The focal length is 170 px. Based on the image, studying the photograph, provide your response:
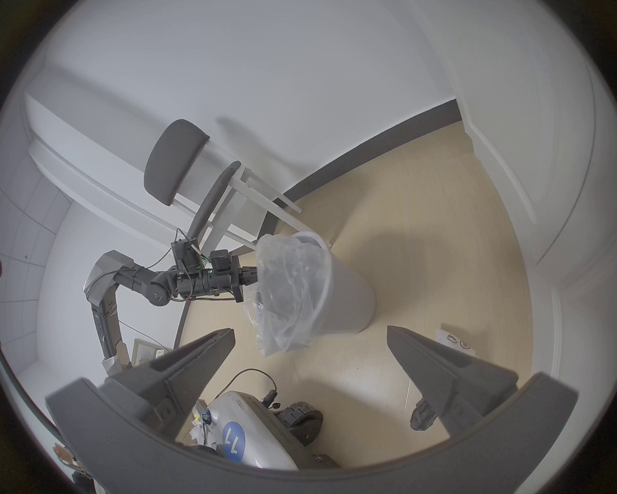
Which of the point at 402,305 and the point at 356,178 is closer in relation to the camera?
the point at 402,305

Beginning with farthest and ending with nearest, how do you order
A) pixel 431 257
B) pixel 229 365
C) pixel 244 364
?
1. pixel 229 365
2. pixel 244 364
3. pixel 431 257

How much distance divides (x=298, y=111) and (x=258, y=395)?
1177 mm

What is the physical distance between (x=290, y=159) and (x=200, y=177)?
0.52m

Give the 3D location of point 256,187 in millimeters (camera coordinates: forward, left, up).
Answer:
(819, 274, 315)

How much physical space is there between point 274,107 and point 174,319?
3.27 m

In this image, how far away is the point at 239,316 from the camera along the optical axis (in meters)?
0.93

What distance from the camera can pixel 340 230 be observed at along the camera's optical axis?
63.1cm

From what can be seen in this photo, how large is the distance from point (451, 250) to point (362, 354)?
0.34 metres

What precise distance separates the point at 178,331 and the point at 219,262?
3206 mm

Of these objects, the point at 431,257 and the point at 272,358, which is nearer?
the point at 431,257

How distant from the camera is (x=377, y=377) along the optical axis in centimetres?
31.7

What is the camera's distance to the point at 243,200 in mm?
435

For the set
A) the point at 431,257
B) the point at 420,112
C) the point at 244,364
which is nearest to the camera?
the point at 431,257

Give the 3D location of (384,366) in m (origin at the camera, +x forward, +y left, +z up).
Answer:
(0.321, -0.180, -0.281)

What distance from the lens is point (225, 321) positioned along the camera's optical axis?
1067mm

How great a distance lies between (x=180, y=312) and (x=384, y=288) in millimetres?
3223

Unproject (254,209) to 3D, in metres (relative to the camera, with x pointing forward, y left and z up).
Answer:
(0.995, 0.340, 0.236)

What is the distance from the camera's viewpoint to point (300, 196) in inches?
38.88

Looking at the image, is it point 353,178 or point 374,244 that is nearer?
point 374,244

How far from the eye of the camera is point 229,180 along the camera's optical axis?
0.39 m

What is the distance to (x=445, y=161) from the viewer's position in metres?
0.40

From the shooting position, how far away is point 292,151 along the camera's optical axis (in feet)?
2.39
